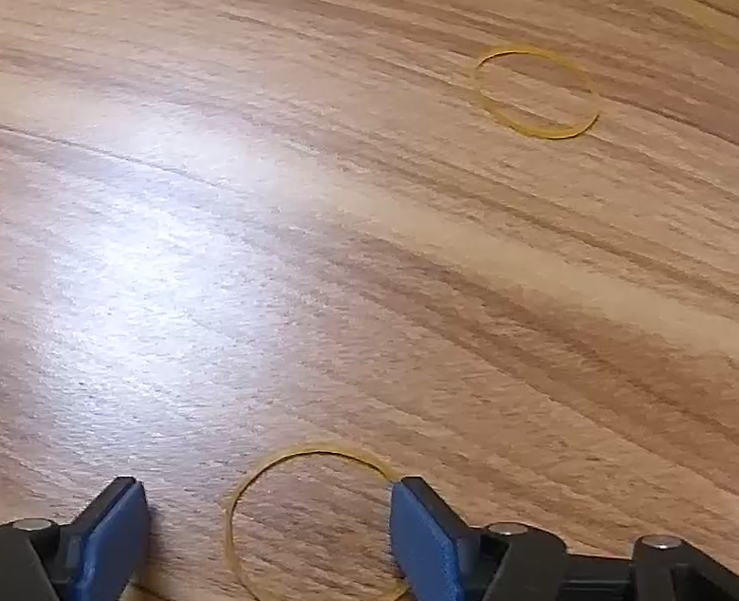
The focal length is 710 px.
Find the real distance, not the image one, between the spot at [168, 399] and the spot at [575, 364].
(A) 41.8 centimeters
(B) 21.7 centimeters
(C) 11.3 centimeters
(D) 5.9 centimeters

(C) 11.3 centimeters

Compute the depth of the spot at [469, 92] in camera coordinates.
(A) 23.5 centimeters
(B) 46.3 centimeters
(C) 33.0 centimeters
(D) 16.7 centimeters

(A) 23.5 centimeters

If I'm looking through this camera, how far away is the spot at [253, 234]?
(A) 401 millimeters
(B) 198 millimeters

(B) 198 millimeters

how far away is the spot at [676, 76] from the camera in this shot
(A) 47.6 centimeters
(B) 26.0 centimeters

(B) 26.0 centimeters

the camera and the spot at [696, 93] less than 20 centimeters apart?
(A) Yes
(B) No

(B) No

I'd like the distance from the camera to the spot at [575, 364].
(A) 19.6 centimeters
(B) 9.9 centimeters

(A) 19.6 centimeters

